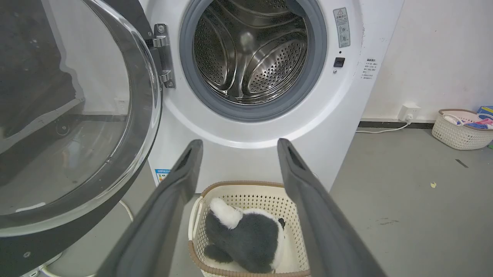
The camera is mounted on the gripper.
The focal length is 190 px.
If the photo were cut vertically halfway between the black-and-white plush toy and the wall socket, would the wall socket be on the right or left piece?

right

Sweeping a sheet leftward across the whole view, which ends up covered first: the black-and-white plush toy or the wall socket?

the wall socket

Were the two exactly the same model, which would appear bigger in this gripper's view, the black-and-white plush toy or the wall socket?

the black-and-white plush toy

